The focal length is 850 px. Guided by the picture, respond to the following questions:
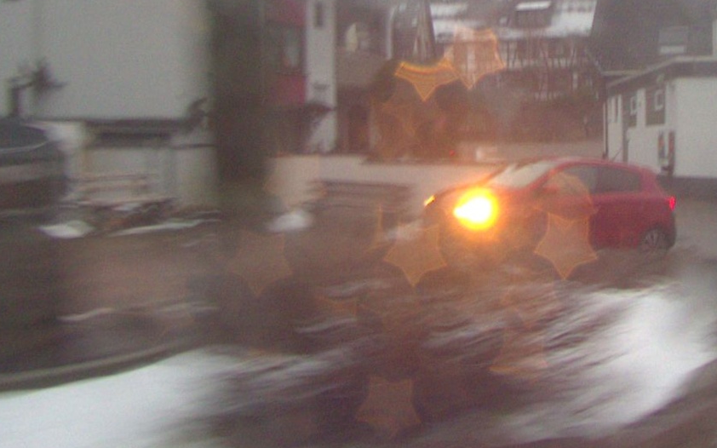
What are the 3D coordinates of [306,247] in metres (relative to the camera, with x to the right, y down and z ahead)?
(-0.24, 0.11, 4.21)

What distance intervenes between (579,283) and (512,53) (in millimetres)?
61264

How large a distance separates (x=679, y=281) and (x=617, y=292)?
1.13 m

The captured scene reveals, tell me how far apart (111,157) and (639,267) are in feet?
37.6

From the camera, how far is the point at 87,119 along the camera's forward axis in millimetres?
17106

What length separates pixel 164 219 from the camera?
6.05m

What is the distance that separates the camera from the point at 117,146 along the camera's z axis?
17.1m

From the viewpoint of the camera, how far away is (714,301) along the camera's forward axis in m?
8.26

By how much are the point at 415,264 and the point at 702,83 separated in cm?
2196

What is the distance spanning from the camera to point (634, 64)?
3463 centimetres

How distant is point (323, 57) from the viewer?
25.6m

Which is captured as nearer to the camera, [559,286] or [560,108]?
[559,286]

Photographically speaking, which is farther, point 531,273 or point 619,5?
point 619,5

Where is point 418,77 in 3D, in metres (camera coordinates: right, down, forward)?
(1.31, -3.01, 17.92)

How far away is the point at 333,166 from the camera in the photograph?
1564cm

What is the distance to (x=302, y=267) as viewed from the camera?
4297mm

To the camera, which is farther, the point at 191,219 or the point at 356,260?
the point at 191,219

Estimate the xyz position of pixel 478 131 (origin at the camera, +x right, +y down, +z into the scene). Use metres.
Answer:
(7.41, -5.43, 51.13)

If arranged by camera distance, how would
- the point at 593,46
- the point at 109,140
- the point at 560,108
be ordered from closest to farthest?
the point at 109,140, the point at 593,46, the point at 560,108

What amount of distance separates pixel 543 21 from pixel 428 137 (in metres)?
50.6

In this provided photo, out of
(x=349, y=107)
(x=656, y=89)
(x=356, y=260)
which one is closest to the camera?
(x=356, y=260)

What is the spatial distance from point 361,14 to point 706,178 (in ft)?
43.4

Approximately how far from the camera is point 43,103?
21639 mm
